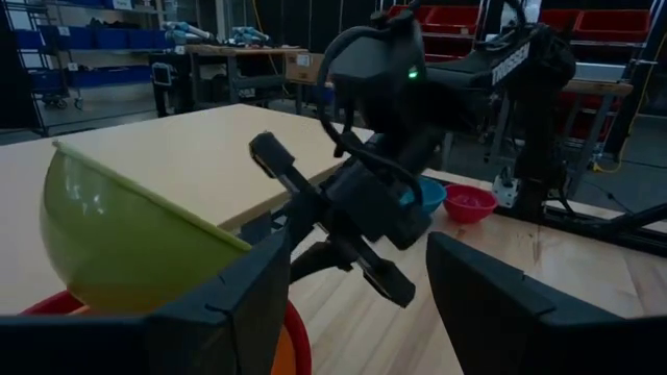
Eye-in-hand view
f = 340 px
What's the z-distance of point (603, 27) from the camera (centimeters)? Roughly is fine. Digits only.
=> 320
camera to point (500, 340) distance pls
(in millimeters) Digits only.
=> 69
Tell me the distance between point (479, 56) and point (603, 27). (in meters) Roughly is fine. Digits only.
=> 3.95
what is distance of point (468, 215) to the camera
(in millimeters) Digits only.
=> 688
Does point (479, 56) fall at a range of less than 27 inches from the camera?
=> Yes.
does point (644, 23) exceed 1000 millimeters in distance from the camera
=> Yes.
